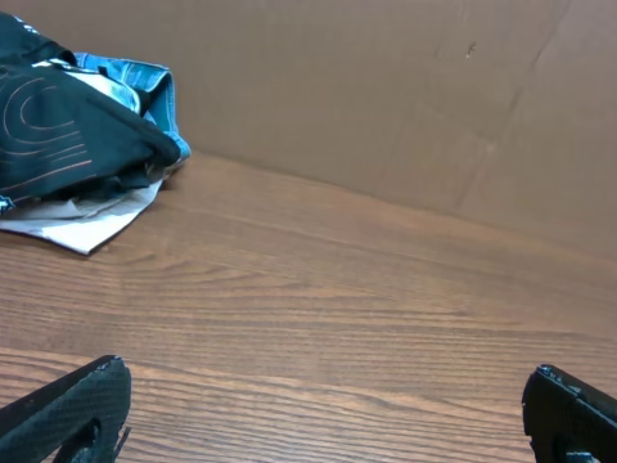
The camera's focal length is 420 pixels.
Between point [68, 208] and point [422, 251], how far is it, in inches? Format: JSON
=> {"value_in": 15.8}
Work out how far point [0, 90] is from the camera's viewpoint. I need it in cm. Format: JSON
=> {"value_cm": 32.2}
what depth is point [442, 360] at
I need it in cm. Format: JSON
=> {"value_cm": 37.5}
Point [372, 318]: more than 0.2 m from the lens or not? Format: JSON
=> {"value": true}
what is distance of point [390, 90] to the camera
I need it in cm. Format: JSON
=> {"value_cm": 56.9}
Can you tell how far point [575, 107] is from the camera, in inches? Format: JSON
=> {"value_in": 23.5}
